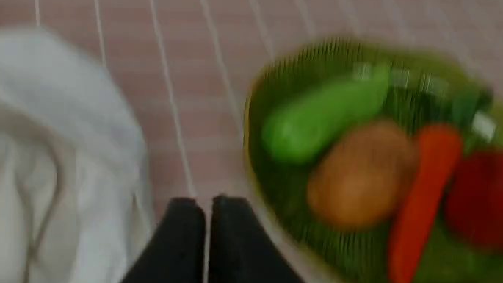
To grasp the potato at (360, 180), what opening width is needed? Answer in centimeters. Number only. 5.5
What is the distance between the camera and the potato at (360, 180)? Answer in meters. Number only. 0.419
